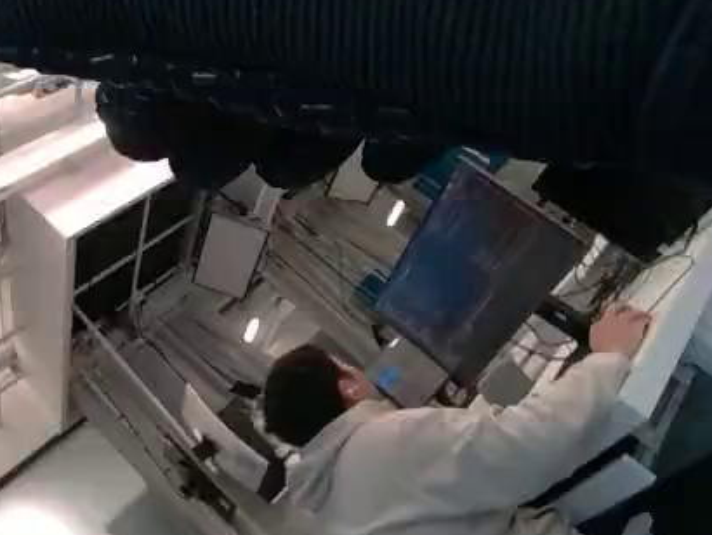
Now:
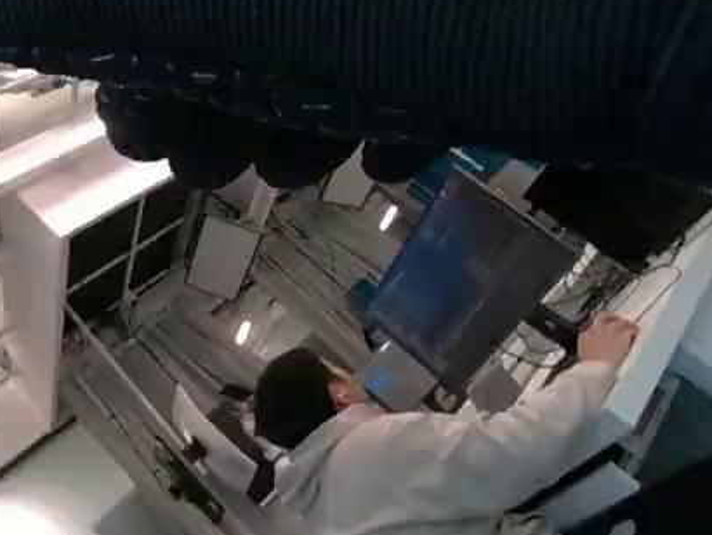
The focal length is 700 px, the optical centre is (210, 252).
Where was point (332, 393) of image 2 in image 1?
[342, 389]
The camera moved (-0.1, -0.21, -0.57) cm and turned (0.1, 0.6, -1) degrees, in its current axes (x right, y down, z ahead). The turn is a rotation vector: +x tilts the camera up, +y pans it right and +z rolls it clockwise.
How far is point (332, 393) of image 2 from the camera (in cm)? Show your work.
Same point in image 1: (342, 389)
Lens distortion: small
Without the rotation = (342, 389) rotated by (-0.1, -0.6, 1) degrees = (332, 392)
Parallax in y = 392 − 393 = -1 px, too small to triangulate
Depth ≈ 132.7 cm
